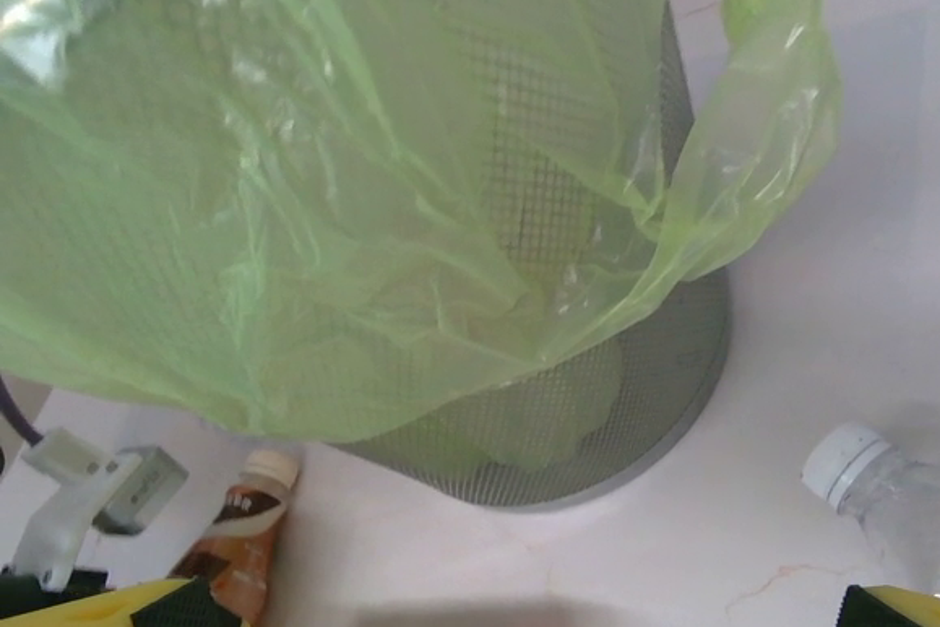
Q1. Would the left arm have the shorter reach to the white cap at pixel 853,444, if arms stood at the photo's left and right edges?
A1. No

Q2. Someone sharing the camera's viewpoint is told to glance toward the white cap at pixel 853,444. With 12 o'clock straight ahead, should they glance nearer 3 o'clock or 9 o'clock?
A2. 3 o'clock

